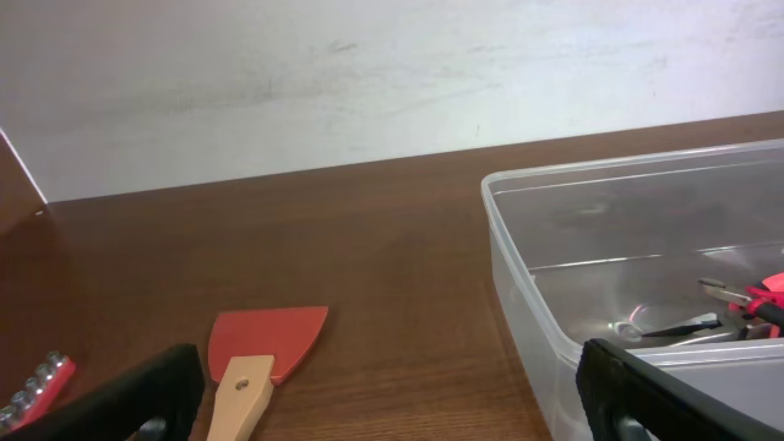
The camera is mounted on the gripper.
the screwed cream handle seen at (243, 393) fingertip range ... 0.218 m.
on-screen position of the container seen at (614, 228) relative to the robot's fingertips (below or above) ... Above.
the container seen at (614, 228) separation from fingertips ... 0.318 m.
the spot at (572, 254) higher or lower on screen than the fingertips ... Higher.
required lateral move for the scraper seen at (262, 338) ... Left.
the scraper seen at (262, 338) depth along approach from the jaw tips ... 0.169 m.
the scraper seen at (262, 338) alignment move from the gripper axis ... 0.103 m to the left / 0.148 m down.
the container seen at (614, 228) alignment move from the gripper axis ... 0.193 m to the right / 0.085 m down.
